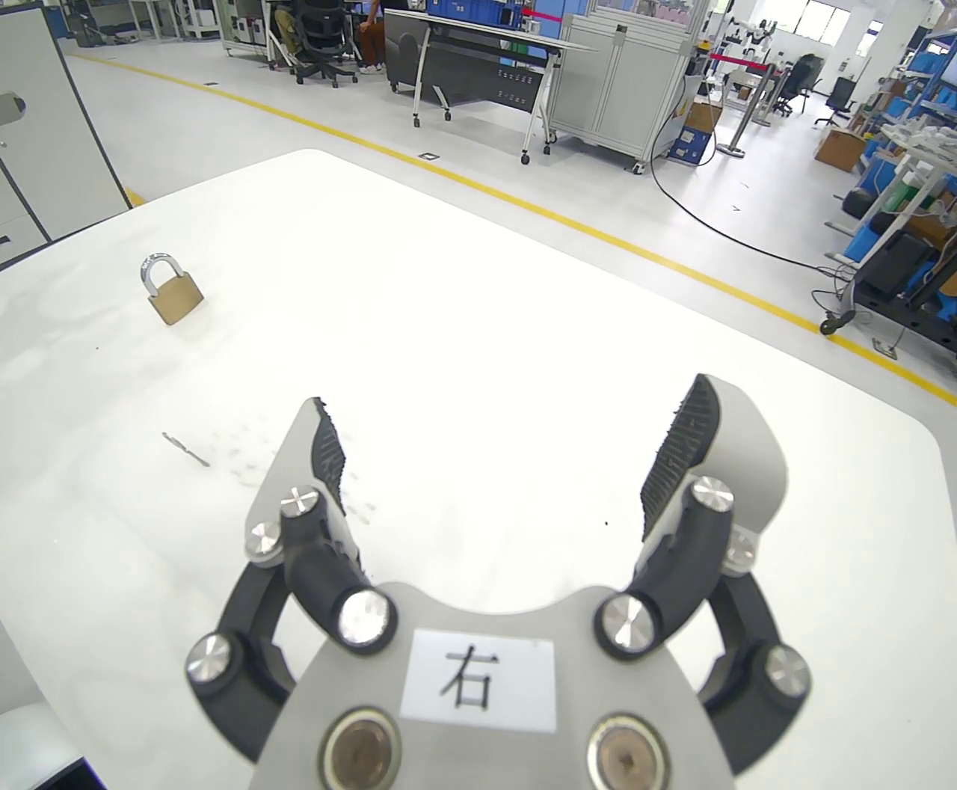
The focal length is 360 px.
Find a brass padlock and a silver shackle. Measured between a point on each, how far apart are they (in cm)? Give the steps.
Brass padlock: at (177, 295), depth ≈ 33.4 cm
Silver shackle: at (154, 259), depth ≈ 30.8 cm
Offset across the image ≈ 2.8 cm
Depth offset = 33.4 - 30.8 = 2.6 cm
Distance = √(offset across the image² + depth offset²) = √(2.8² + 2.6²) = 3.8 cm
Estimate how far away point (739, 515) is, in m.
0.08
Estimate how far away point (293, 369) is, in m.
0.31
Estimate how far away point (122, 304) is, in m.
0.34
